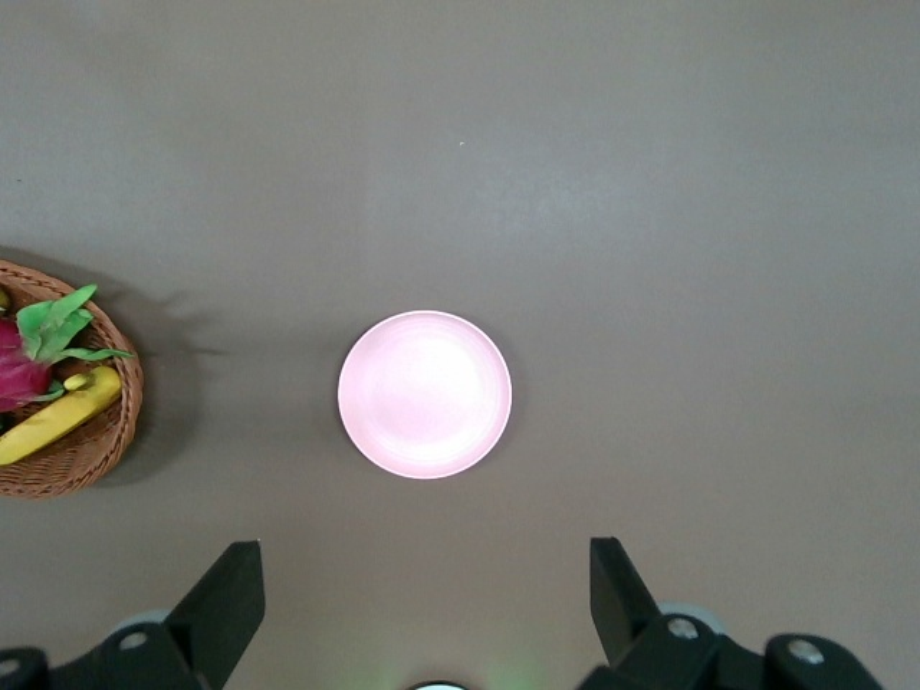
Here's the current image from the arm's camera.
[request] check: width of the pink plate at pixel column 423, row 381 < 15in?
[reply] Yes.
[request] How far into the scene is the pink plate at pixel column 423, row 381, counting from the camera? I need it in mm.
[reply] 644mm.
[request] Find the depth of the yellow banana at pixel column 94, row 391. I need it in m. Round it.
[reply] 0.56m.
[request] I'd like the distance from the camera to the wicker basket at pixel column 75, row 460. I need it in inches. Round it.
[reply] 24in.
